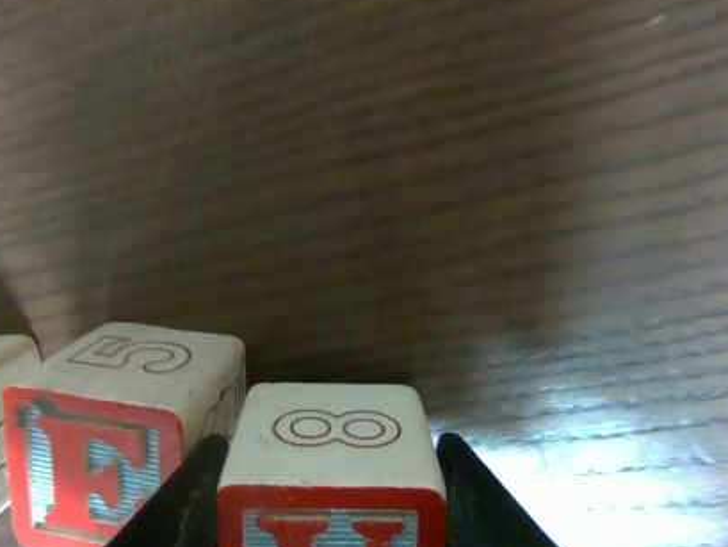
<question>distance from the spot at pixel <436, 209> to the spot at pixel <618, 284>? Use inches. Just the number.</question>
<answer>1.3</answer>
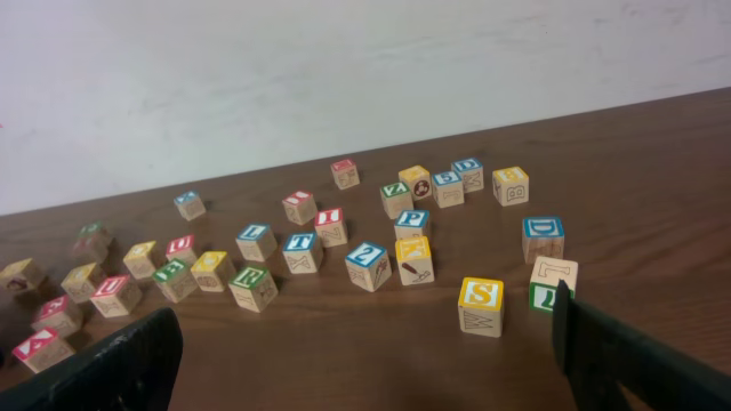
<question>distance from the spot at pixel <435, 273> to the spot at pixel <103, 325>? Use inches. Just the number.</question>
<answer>13.6</answer>
